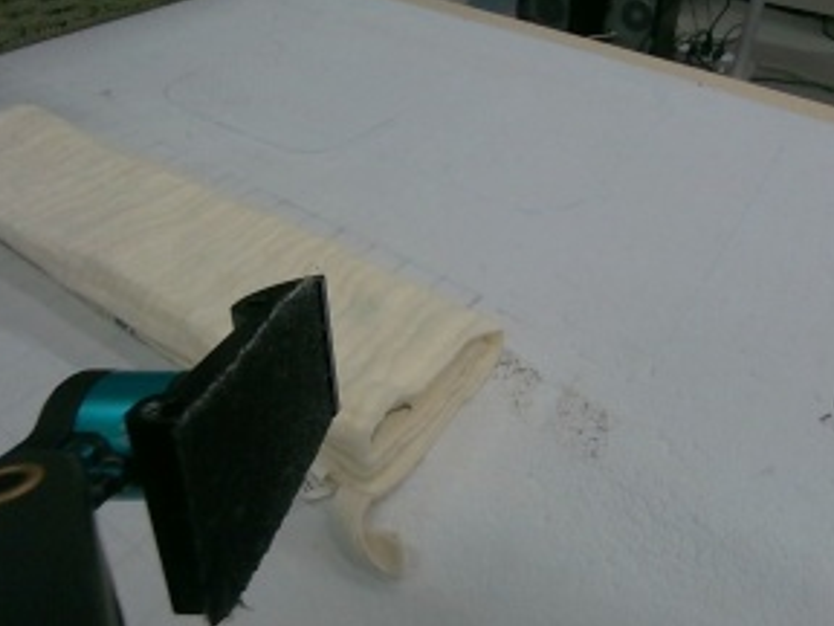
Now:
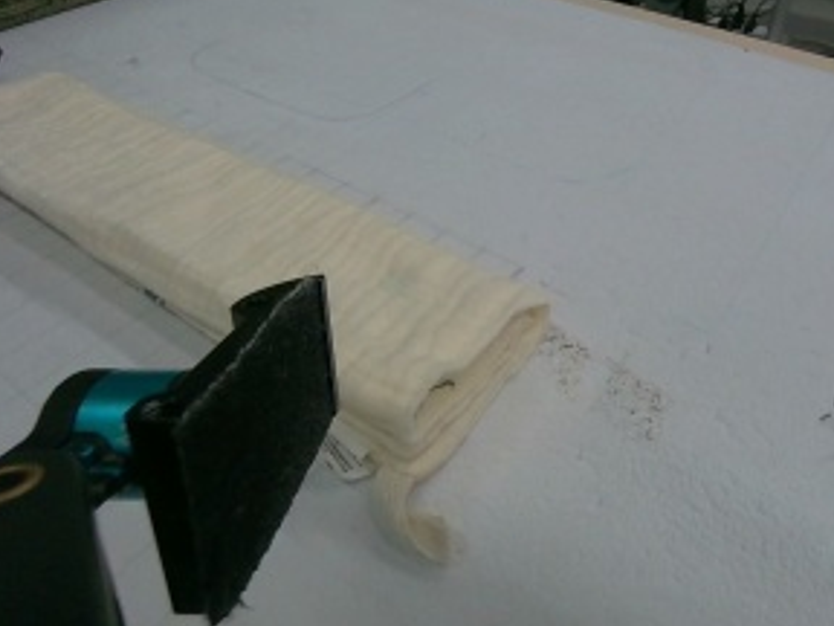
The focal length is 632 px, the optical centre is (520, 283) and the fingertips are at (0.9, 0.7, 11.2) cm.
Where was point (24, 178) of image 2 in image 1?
out of view
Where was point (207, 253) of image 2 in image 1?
[177, 283]
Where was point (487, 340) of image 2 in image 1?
[443, 365]
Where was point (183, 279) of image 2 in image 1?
[153, 309]
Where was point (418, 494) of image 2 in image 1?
[375, 512]
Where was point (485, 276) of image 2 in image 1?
[443, 304]
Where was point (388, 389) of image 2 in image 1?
[347, 412]
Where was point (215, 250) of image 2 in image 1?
[185, 281]
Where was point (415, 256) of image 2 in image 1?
[377, 285]
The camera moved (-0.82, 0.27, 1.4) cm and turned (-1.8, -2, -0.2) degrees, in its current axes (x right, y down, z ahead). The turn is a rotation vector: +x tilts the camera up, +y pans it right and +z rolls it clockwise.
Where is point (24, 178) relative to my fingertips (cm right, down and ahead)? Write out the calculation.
In image 1: out of view, so can't triangulate
Depth ≈ 24.8 cm
Right of the camera ≈ -19.7 cm
Down from the camera ≈ -4.2 cm
Offset = (right, down, depth) − fingertips = (-19.7, -4.2, 24.8) − (0.9, 0.7, 11.2) = (-20.6, -4.9, 13.6) cm
Between the fingers? no
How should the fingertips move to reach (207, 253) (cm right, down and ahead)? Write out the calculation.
In image 1: (177, 283)
Lens distortion: small
Corrected for the turn = (177, 283) rotated by (1.8, 2, 0.2) degrees = (205, 262)
Disparity in y = 262 − 253 = 9 px, too small to triangulate
Depth ≈ 21.2 cm
Right of the camera = (x − centre x) × depth / focal length = (207 − 520) × 21.2 / 632 = -10.5 cm
Down from the camera = (y − centre y) × depth / focal length = (253 − 283) × 21.2 / 632 = -1.0 cm
Offset = (right, down, depth) − fingertips = (-10.5, -1.0, 21.2) − (0.9, 0.7, 11.2) = (-11.4, -1.7, 10.0) cm
Between the fingers? no
